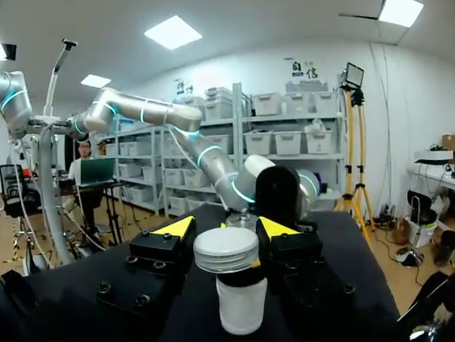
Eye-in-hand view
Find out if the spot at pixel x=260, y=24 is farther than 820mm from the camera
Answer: Yes
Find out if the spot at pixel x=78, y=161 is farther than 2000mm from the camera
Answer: No
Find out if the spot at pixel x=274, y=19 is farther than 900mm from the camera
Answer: Yes
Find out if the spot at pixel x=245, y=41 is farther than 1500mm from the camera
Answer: Yes
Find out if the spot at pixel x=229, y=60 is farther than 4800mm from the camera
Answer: No
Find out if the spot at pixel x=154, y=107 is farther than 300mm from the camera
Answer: Yes
